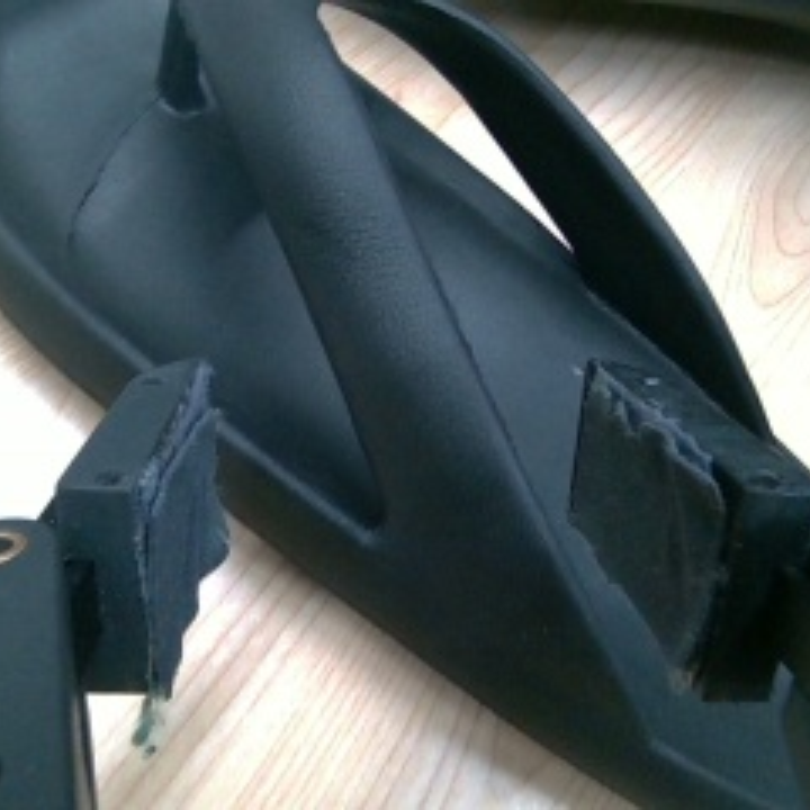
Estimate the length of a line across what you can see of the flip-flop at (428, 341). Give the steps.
Real span ≈ 11.4 cm
Edges: (266, 538), (599, 135)
Span in pixels = sqrt((599 - 266)^2 + (538 - 135)^2) = 523 px
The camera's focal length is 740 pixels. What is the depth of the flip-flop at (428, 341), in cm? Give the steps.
Depth = focal length * real span / span in pixels = 740 * 11.4 / 523 = 16.1 cm
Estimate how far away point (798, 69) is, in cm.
30.0
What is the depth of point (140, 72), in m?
0.186
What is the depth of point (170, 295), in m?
0.158
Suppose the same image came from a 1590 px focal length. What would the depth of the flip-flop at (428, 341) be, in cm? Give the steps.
Depth = focal length * real span / span in pixels = 1590 * 11.4 / 523 = 34.7 cm
